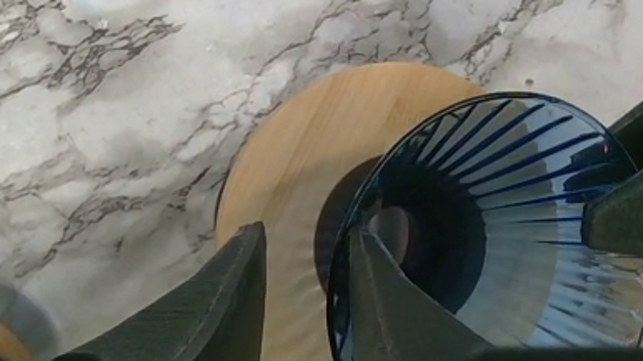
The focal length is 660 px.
Which way is the filter located at (477, 198) from the gripper, left or right? -> Easy: right.
Along the approach axis only, how far from the fingertips to the filter located at (477, 198)? Report lengths in cm. -> The filter located at (477, 198) is 4.3 cm ahead.
